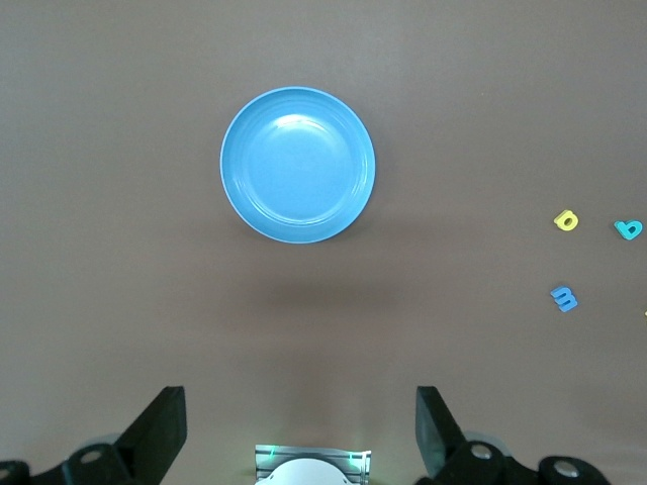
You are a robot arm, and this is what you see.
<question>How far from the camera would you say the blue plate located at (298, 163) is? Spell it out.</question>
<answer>Fifty-one centimetres</answer>
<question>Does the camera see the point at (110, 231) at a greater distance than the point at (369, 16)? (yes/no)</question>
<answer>Yes</answer>
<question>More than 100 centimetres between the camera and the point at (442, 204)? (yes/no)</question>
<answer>No</answer>
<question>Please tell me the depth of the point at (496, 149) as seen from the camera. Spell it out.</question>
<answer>Fifty-one centimetres</answer>
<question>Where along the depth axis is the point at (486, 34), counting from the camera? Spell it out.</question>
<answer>Forty-seven centimetres</answer>
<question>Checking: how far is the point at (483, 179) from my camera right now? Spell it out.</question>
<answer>Fifty-two centimetres</answer>
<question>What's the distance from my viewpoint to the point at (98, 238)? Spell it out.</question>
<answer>Fifty-six centimetres</answer>
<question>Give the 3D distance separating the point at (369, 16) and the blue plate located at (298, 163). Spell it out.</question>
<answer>Nineteen centimetres</answer>
